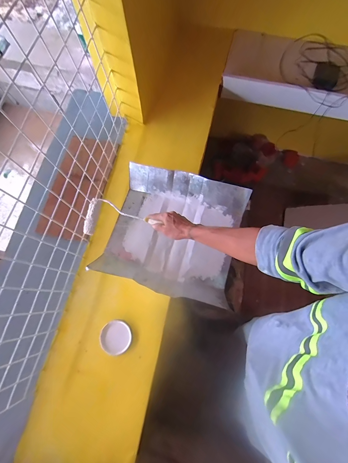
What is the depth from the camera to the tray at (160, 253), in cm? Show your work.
Edge pixels: (86, 266), (228, 304)
True size across the line of sight ~ 45.5 cm
Size in pixels = sqrt((228 - 86)**2 + (304 - 266)**2) = 147 px
Focal length ~ 230 px
Distance = focal length * true size / size in pixels = 230 * 45.5 / 147 = 71.2 cm
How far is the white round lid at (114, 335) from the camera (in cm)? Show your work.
Edge pixels: (115, 319), (115, 356)
True size across the line of sight ~ 10.6 cm
Size in pixels = 356 - 319 = 37 px
Distance = focal length * true size / size in pixels = 230 * 10.6 / 37 = 65.9 cm
